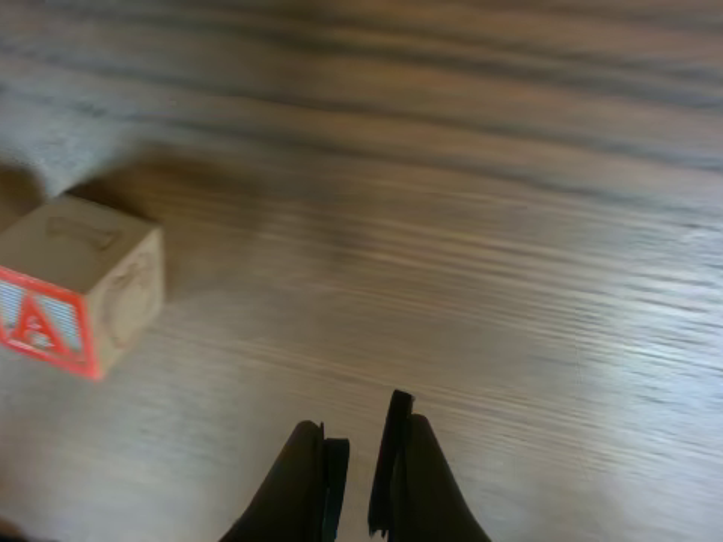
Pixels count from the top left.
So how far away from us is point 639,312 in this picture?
Point 639,312 sits about 10.9 centimeters away.
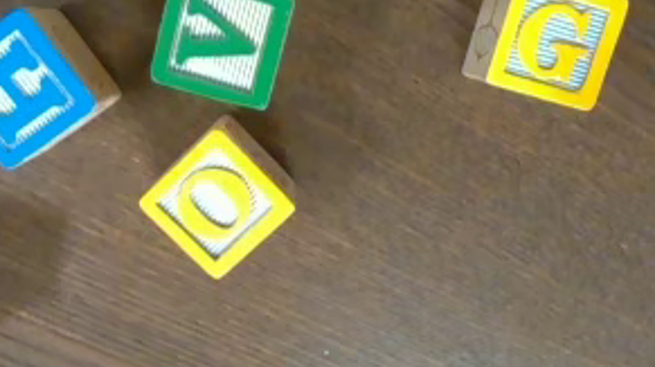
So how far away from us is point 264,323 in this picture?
Point 264,323 sits about 23.5 centimeters away.
